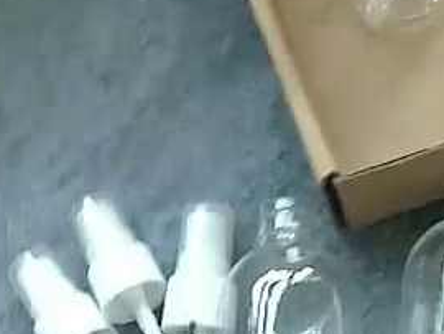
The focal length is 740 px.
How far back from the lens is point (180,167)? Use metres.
Approximately 0.268 metres.
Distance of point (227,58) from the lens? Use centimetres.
Approximately 28.1 centimetres.
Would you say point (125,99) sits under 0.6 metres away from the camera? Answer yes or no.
Yes.
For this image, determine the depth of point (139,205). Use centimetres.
Approximately 26.7 centimetres.
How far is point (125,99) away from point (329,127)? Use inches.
Approximately 3.2 inches.
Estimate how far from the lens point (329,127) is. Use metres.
Approximately 0.256 metres.
